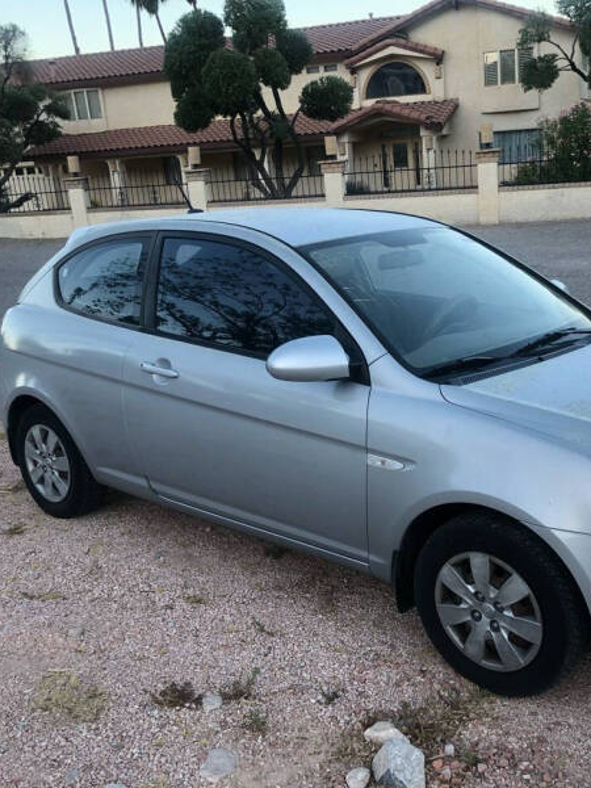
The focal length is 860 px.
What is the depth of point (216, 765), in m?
2.74
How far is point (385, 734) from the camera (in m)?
2.82
